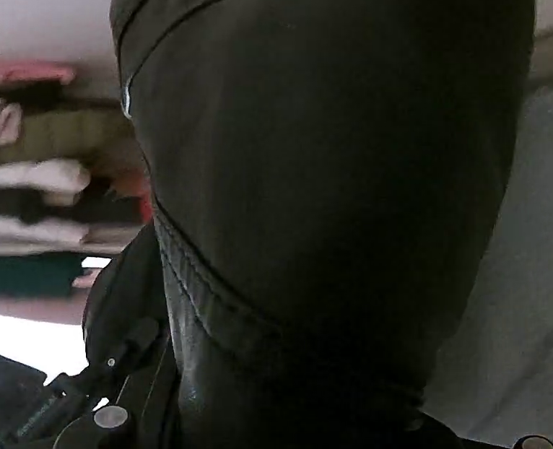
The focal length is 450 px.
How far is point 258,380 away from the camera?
0.080 meters

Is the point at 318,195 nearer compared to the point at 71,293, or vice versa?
the point at 318,195

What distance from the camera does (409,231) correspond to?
76 millimetres

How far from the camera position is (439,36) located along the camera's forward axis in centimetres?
7.1

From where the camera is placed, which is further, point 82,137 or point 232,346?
point 82,137

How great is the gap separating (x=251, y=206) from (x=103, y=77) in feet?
5.789

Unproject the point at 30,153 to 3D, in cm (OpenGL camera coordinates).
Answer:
(-88.3, 25.7, -141.8)

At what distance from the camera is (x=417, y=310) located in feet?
0.259

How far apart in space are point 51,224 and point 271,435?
1627 millimetres

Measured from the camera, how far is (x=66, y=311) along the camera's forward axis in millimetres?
1560

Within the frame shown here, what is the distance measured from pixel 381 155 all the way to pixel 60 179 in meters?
1.593

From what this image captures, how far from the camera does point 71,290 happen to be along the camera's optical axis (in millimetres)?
1559

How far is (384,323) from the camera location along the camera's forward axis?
79 mm

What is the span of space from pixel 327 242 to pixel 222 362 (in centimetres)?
3.1

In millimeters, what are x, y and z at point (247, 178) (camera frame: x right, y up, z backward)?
(-5, 9, -85)

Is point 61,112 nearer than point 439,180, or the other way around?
point 439,180

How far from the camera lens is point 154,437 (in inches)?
3.16

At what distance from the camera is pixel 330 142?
3.03 inches

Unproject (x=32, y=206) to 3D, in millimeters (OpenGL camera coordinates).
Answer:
(-880, 66, -1443)

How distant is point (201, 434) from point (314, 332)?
0.032m

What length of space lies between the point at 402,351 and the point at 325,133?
0.141ft
